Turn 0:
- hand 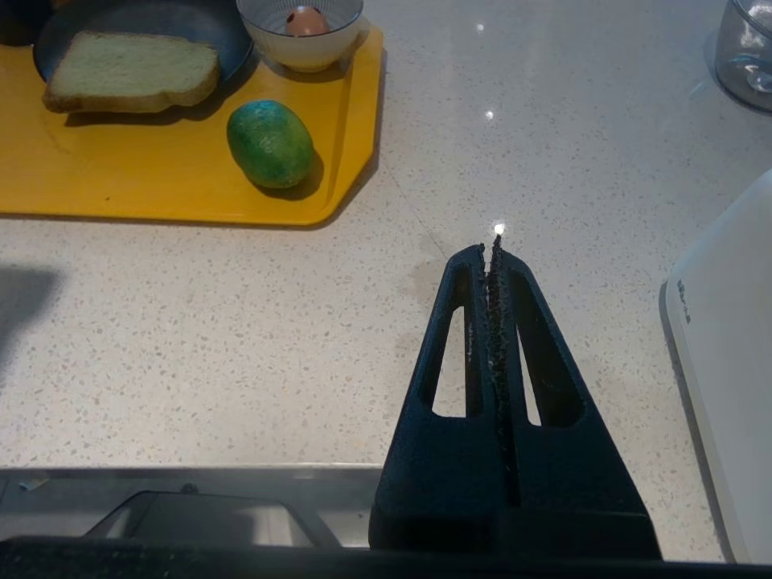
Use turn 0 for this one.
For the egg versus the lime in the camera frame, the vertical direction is up.
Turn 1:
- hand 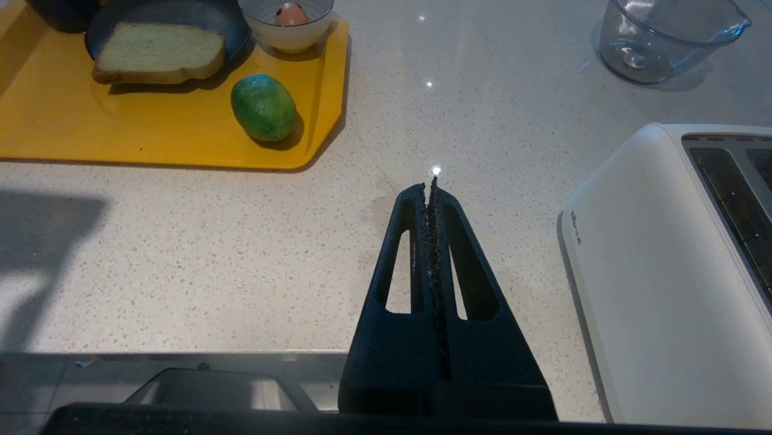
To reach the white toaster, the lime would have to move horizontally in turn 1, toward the right.
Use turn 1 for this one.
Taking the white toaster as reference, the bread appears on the left side in the photo.
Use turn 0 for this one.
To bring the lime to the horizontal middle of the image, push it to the right.
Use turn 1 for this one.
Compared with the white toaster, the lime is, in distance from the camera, farther.
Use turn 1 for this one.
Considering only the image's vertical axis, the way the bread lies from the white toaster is up.
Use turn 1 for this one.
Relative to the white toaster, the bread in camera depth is farther.
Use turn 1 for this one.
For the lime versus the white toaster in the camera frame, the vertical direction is up.
